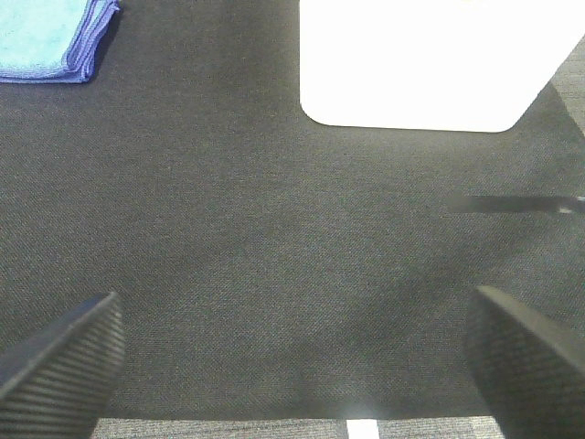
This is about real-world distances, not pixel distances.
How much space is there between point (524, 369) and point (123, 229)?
331mm

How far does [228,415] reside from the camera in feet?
0.97

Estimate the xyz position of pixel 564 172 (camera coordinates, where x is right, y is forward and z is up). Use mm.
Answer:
(241, 410, 28)

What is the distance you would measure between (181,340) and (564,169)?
355mm

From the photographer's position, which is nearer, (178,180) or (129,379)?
(129,379)

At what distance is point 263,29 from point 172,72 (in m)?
0.11

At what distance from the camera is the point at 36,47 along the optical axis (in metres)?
0.46

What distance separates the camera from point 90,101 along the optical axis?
43.5 centimetres

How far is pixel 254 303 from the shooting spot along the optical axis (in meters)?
0.34

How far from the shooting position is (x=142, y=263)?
1.153ft

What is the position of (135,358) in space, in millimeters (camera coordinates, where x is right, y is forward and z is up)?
(-107, 314, -105)

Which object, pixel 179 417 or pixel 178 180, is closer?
pixel 179 417

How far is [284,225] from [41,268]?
0.613ft

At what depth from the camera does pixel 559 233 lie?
0.38 m

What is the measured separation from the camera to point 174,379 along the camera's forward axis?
308 millimetres

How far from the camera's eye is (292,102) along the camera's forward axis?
17.45 inches

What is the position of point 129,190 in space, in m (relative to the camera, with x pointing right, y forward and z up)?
(-0.137, 0.386, 0.011)

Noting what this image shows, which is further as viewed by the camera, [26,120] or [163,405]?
[26,120]

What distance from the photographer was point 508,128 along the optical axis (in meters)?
0.43

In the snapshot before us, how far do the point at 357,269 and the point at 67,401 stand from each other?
0.28m

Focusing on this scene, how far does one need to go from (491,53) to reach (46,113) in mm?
386
